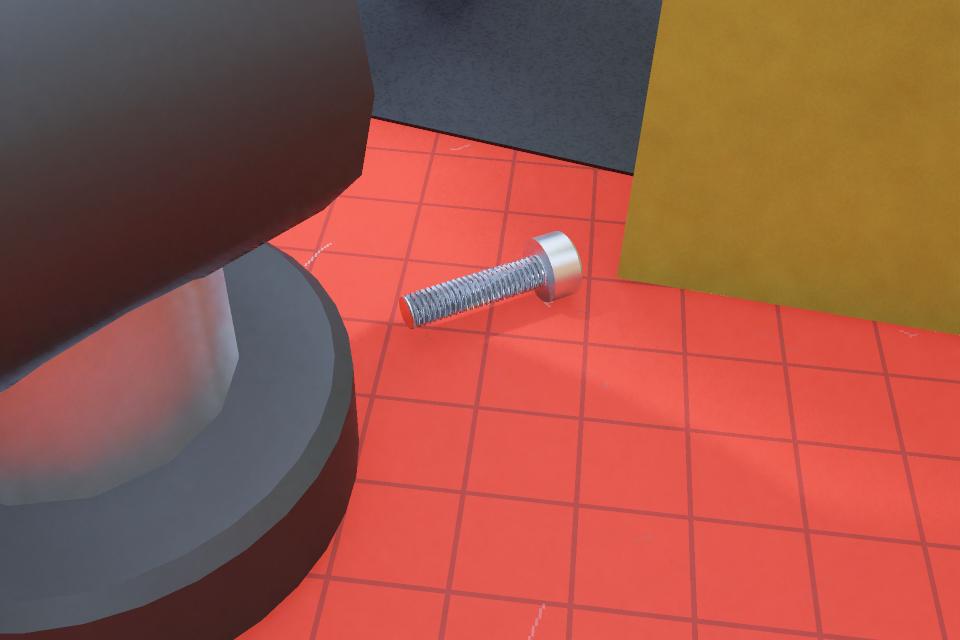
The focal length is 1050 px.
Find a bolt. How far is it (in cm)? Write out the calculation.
Location: (534, 273)
Edge pixels: (402, 316), (579, 257)
Span in pixels = sqrt((579 - 402)^2 + (316 - 257)^2) = 187 px
True span: about 5.2 cm
Distance = focal length * true span / span in pixels = 1050 * 5.2 / 187 = 29.2 cm
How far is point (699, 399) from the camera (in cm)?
28.0
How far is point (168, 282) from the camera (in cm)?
18.1
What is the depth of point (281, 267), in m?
0.260
